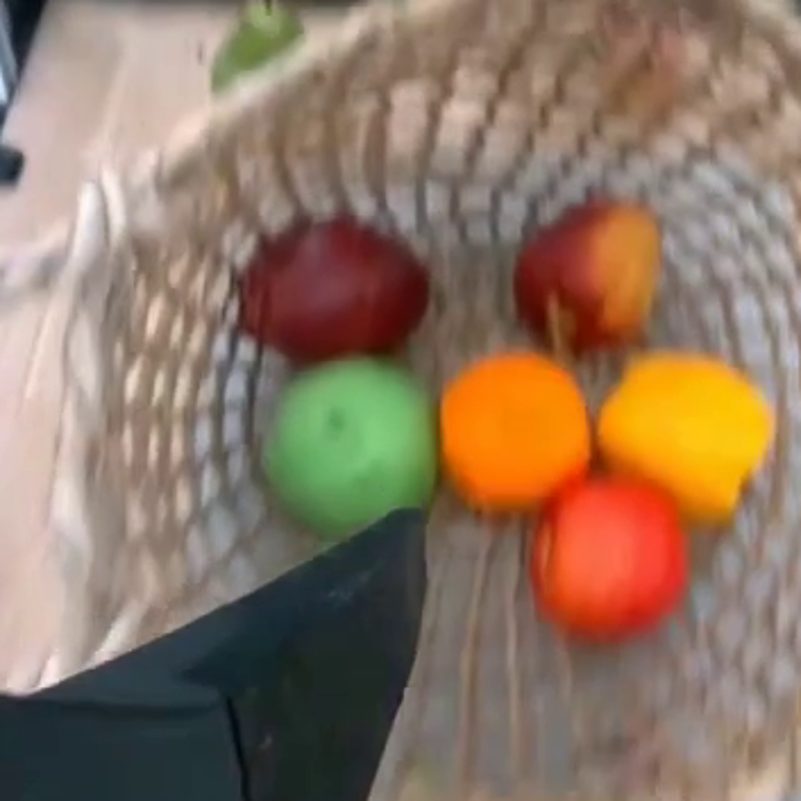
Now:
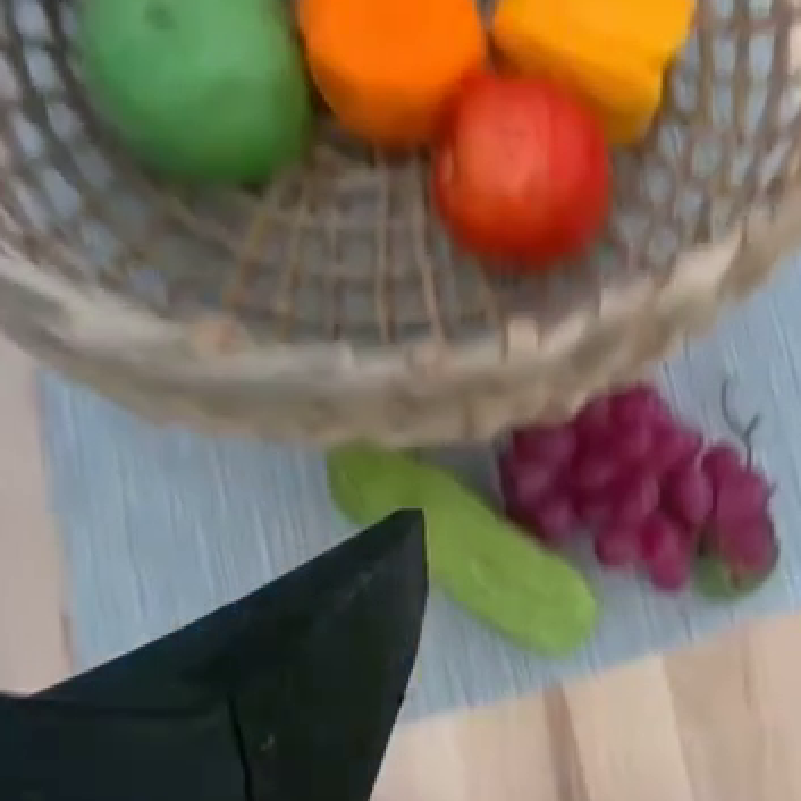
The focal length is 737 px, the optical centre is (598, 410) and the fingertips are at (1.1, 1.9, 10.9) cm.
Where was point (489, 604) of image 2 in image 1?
out of view
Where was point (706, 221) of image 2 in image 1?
[774, 608]
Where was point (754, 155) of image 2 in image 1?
out of view
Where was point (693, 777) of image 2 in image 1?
out of view
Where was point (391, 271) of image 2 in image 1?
[480, 621]
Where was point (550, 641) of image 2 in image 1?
out of view
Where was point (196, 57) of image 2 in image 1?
[354, 454]
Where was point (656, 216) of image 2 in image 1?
[728, 595]
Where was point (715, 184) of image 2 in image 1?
[784, 573]
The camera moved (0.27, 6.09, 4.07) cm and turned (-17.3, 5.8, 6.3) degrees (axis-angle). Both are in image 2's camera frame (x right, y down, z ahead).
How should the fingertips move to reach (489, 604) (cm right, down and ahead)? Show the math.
Match in image 1: out of view, so can't triangulate
Depth by eye ≈ 27.3 cm
Right of the camera = (x − centre x) × depth / focal length = (489 − 598) × 27.3 / 737 = -4.0 cm
Down from the camera = (y − centre y) × depth / focal length = (604 − 410) × 27.3 / 737 = 7.2 cm
From the fingertips = (right, down, depth) − fingertips = (-4.0, 7.2, 27.3) − (1.1, 1.9, 10.9) = (-5.1, 5.3, 16.4) cm
Between the fingers? no
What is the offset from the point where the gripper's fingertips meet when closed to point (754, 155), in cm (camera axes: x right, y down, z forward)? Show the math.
Match in image 1: out of view, so can't triangulate
Depth by eye ≈ 30.6 cm
Right of the camera = (x − centre x) × depth / focal length = (754 − 598) × 30.6 / 737 = 6.5 cm
Down from the camera = (y − centre y) × depth / focal length = (155 − 410) × 30.6 / 737 = -10.6 cm
From the fingertips = (right, down, depth) − fingertips = (6.5, -10.6, 30.6) − (1.1, 1.9, 10.9) = (5.4, -12.5, 19.7) cm
Between the fingers? no
